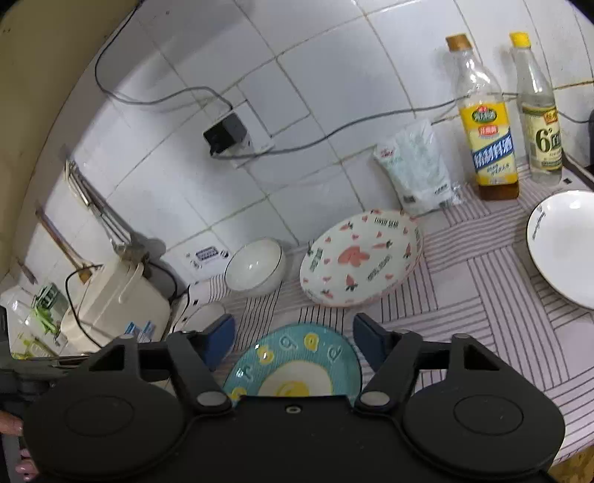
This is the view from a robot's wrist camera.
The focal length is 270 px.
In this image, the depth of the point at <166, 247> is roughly 0.627 m.
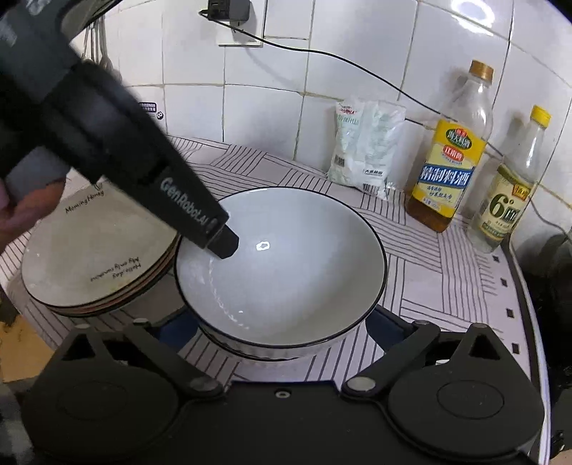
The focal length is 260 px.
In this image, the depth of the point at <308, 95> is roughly 0.382 m.
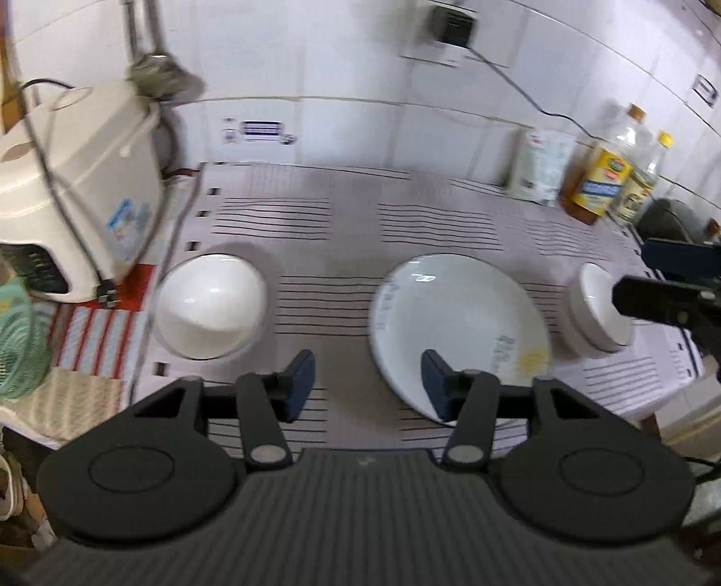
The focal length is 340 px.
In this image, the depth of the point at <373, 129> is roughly 0.488 m.
